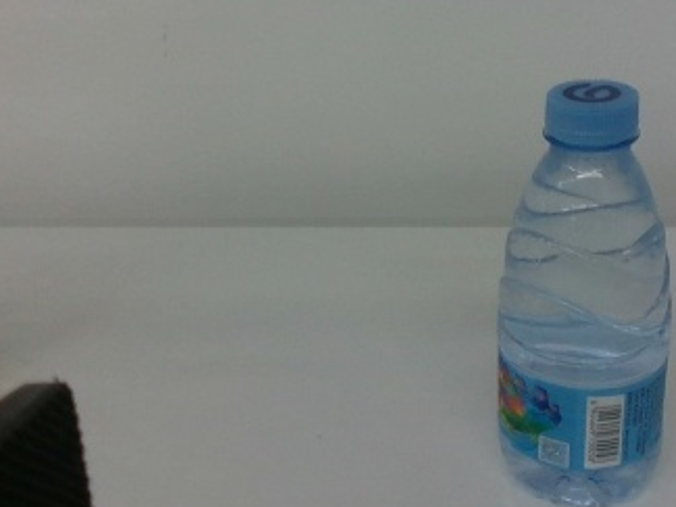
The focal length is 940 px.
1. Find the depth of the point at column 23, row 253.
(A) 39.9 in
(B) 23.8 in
(B)
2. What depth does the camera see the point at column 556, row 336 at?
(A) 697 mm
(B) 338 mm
(B)
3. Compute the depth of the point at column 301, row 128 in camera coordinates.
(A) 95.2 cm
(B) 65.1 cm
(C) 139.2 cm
(B)
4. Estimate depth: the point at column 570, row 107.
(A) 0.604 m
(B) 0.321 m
(B)
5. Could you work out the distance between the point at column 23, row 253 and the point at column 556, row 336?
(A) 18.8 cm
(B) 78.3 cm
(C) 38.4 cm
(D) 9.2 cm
(C)
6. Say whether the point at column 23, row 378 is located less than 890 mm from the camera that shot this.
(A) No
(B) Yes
(B)
